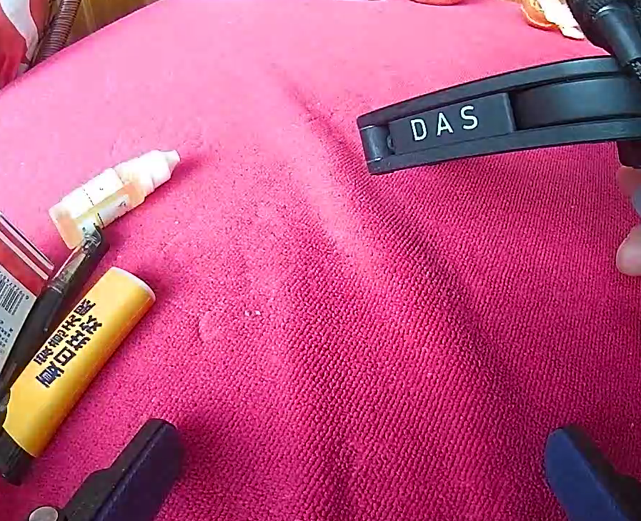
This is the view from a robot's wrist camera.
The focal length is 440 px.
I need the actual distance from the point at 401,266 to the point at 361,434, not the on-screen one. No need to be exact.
They're about 6 cm apart.
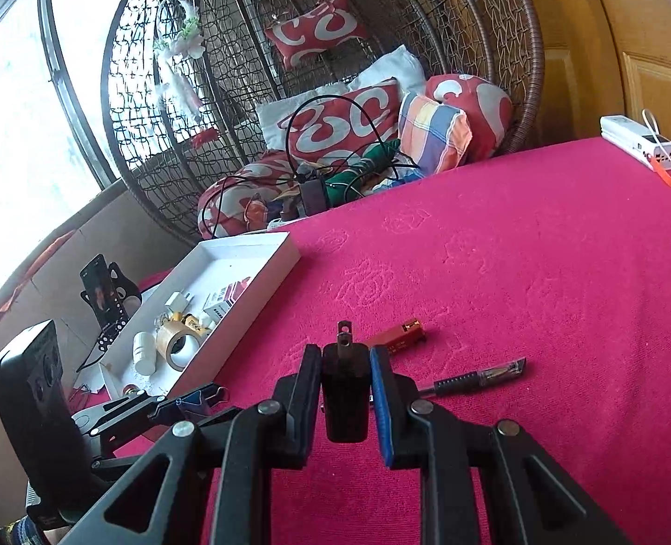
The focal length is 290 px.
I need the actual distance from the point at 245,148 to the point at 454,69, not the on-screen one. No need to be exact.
They're about 69 cm apart.
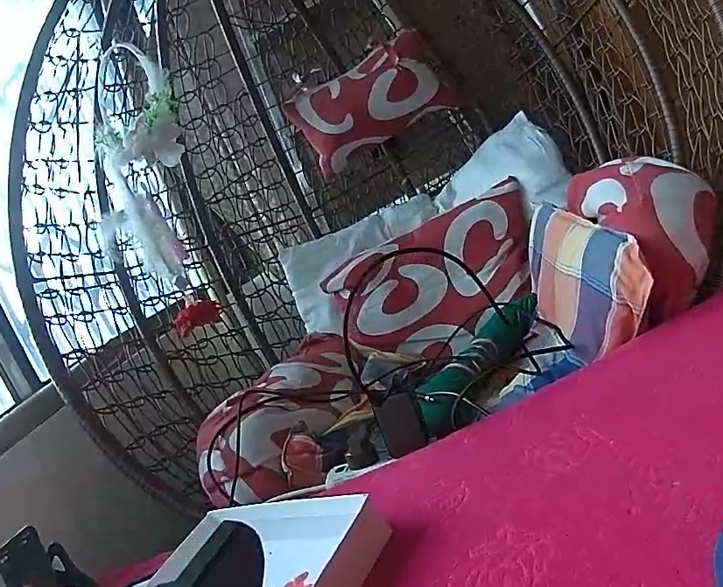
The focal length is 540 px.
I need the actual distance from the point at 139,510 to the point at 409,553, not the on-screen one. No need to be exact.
They're about 66 cm apart.
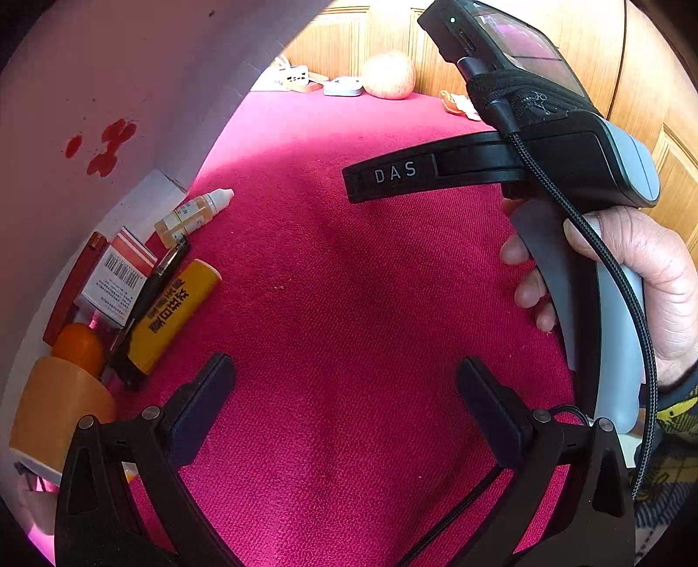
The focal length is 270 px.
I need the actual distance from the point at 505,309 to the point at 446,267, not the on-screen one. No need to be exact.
They're about 4 cm apart.
